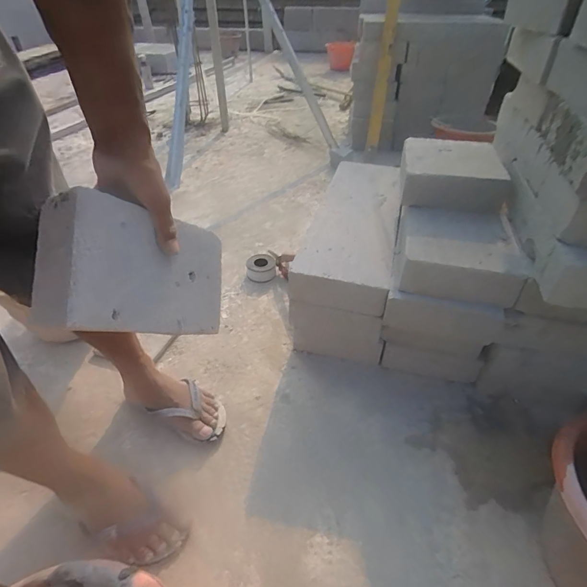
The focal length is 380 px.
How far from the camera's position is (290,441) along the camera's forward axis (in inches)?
28.10

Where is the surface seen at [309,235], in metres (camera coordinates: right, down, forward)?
(0.036, -0.131, 0.846)

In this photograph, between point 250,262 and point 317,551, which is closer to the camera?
point 317,551

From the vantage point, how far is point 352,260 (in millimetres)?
775

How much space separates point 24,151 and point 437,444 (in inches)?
31.14

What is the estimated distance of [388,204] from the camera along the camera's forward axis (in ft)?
3.21

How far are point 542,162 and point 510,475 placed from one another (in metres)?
0.55

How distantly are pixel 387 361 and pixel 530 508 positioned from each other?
1.133 feet

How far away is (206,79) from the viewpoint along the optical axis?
222.3 cm

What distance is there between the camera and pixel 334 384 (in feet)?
2.64

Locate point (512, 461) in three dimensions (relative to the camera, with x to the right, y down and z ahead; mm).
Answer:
(389, 297, 668)

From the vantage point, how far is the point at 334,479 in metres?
0.65

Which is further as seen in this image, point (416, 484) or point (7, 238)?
point (416, 484)

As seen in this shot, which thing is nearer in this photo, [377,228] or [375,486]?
[375,486]

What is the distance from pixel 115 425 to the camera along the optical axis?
747 millimetres

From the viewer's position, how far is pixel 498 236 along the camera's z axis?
0.71 metres

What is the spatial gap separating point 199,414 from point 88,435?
0.788 ft

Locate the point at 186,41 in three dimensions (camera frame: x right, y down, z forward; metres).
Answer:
(-0.453, -1.064, 1.591)

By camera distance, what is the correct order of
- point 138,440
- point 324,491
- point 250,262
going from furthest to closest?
point 250,262
point 138,440
point 324,491

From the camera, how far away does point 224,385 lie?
2.670 feet

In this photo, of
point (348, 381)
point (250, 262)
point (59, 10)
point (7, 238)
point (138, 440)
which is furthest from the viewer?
point (250, 262)

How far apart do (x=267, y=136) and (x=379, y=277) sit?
1.57 meters

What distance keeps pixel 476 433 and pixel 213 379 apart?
54.4cm
